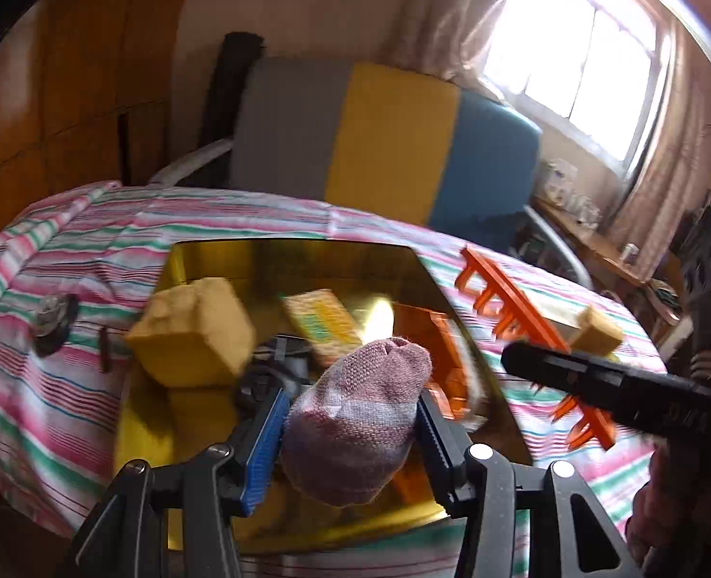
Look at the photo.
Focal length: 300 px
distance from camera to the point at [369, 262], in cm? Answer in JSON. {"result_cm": 34}
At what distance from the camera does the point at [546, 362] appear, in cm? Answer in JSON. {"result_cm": 10}
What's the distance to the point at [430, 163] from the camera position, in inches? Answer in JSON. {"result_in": 37}
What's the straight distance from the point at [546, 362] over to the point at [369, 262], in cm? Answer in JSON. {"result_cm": 25}
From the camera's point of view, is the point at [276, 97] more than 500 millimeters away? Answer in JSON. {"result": true}
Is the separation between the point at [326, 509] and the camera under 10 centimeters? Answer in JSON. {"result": false}
